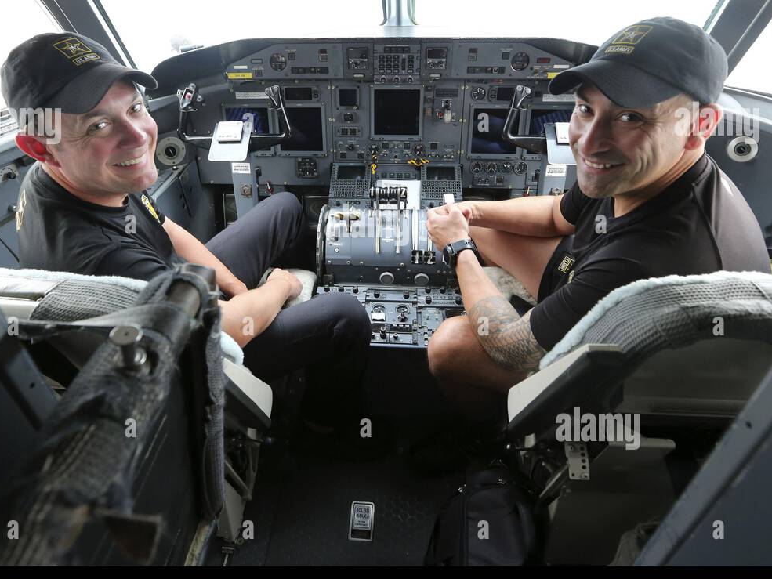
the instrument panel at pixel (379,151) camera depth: 1.79 m
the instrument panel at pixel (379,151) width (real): 1.24 m
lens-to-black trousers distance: 1.06 m
